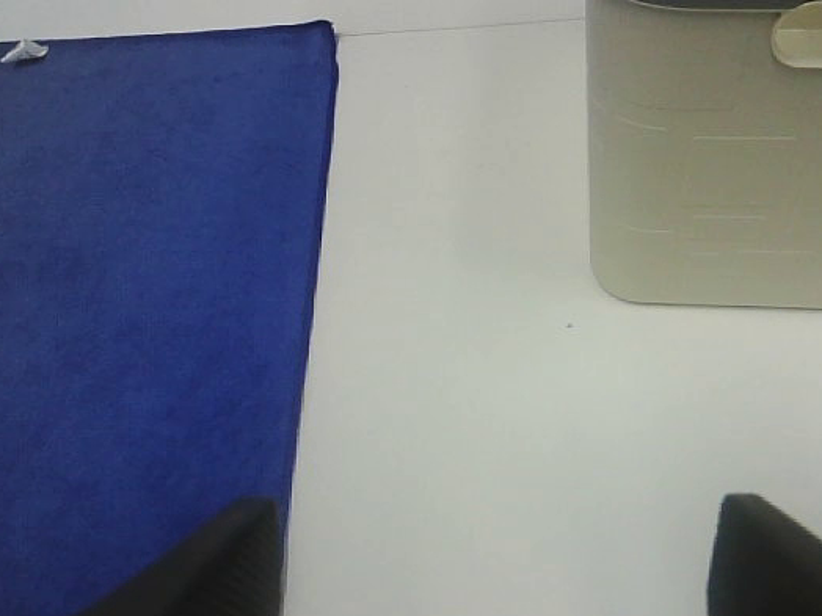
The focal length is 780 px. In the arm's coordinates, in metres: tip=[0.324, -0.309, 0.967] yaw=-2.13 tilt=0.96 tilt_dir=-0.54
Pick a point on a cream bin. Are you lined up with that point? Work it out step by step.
Cream bin: at (792, 174)
Going straight down, the gripper lands: below the picture
Error right in the picture ≈ 0.148 m
Error up in the picture ≈ 0.242 m
Picture right, in the arm's axes = (cos(yaw), sin(yaw)) = (cos(-2.13), sin(-2.13)) = (-0.531, -0.848)
Picture up, in the arm's axes = (-sin(yaw), cos(yaw)) = (0.848, -0.531)
Move = error right · picture right + error up · picture up = 0.148 · (-0.531, -0.848) + 0.242 · (0.848, -0.531) = (0.127, -0.254) m
Target = tip + move = (0.324, -0.309) + (0.127, -0.254) = (0.451, -0.563) m
Distance to move = √(0.127² + (-0.254)²) = 0.284 m
Lined up (within 0.02 m)? 0.284 ≥ 0.02, so no
